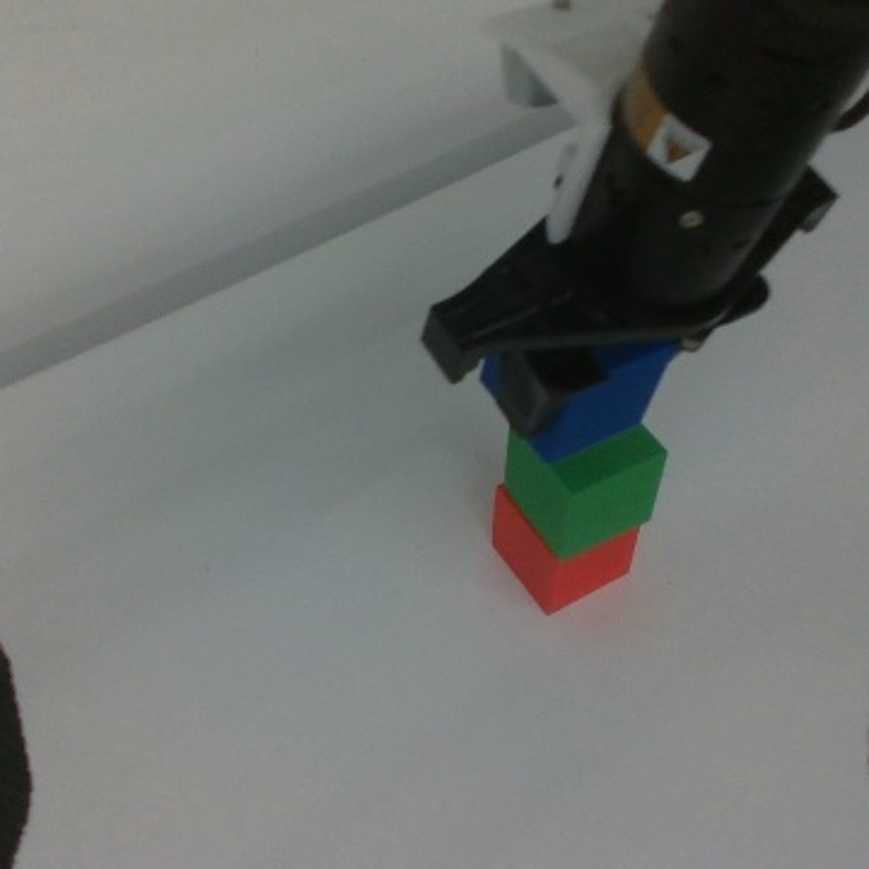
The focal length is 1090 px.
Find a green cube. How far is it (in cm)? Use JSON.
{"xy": [585, 496], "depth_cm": 45.2}
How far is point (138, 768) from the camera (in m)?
0.48
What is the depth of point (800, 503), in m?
0.56
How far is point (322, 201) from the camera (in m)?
0.77
